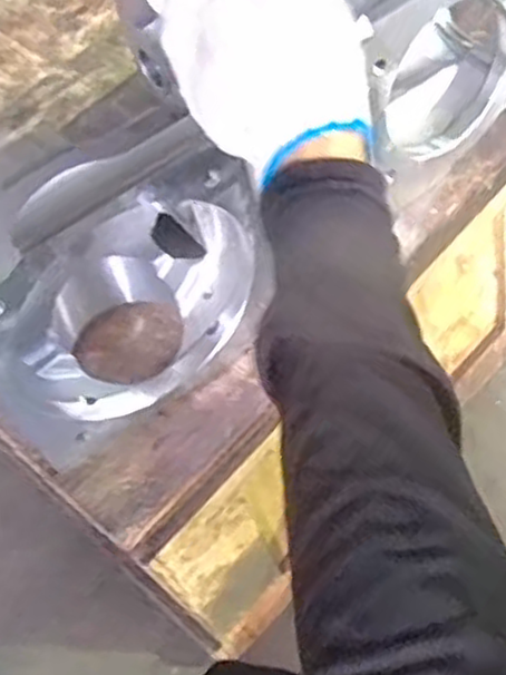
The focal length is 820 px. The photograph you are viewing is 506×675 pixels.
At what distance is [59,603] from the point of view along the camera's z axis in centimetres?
106.3

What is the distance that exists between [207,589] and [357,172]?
0.626 m

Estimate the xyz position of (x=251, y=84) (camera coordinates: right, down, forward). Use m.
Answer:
(0.000, -0.099, 0.317)

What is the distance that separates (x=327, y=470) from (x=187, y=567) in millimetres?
539

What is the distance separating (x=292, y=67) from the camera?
31.4cm

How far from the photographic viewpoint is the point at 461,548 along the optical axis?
271 millimetres

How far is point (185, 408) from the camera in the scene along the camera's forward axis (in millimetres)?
583

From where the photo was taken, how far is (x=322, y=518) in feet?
0.903

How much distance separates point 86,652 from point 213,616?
249mm

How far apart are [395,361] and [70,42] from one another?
0.695 m

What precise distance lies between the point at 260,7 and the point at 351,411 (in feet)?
0.511

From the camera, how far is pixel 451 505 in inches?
10.85

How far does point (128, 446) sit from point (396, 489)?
33.4 cm

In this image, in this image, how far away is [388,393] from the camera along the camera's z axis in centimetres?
28.1

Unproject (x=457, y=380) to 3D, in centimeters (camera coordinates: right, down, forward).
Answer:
(26.9, 5.5, 105.0)

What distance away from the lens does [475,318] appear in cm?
101.3

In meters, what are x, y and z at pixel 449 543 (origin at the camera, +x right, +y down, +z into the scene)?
(0.065, 0.067, 0.269)

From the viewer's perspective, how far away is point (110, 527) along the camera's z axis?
55.0 cm
